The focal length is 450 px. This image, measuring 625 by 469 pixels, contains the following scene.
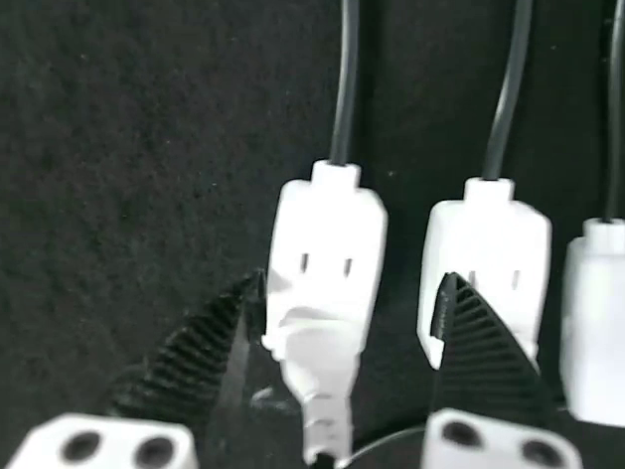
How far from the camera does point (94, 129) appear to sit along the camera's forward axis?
0.441 ft

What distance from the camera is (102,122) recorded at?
0.134 metres

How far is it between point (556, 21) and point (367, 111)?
56mm

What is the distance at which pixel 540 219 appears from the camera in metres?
0.129

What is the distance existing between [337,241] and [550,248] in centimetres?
7.1

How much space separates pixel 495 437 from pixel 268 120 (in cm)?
9.8

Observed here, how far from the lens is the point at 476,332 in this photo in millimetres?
103

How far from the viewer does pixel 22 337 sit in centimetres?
15.8

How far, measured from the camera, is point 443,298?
11.5 cm

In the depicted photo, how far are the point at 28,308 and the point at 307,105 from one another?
117 mm

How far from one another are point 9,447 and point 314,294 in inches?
5.66

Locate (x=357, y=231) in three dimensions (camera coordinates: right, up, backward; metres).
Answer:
(0.012, 0.001, -0.126)

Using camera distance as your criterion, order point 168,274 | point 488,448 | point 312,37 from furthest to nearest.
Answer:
point 168,274 > point 312,37 > point 488,448

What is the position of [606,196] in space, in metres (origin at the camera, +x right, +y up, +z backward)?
(0.088, 0.012, -0.137)

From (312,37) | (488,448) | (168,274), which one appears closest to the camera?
(488,448)

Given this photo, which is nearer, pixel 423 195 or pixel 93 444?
pixel 93 444

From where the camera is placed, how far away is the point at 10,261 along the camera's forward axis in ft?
0.489

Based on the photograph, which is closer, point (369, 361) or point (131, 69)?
point (131, 69)

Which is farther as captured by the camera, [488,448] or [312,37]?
[312,37]

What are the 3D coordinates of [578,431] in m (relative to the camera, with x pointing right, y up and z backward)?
(0.095, -0.070, -0.163)

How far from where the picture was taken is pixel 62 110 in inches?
5.22

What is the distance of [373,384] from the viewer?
16.1cm

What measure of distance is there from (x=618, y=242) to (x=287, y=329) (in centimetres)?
9.8
